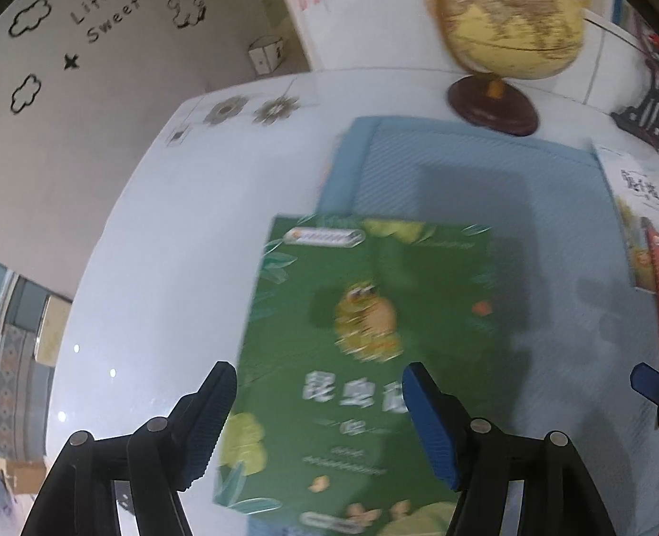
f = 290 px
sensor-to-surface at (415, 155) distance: 294 mm
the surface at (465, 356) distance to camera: 159 mm
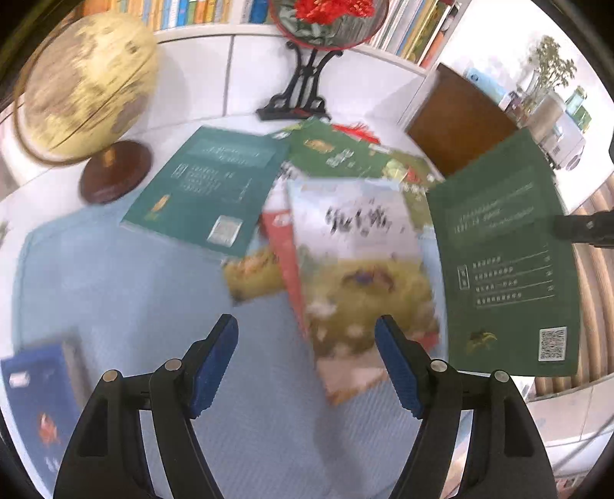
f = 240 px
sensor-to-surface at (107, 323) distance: 178 mm
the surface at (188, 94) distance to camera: 311 mm
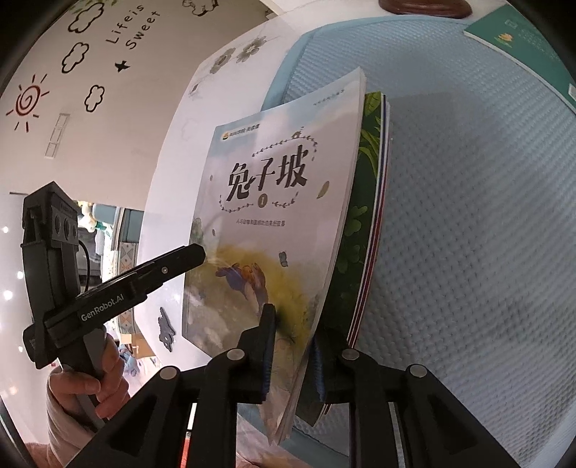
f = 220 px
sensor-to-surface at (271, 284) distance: 124 mm
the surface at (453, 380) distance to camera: 93 mm
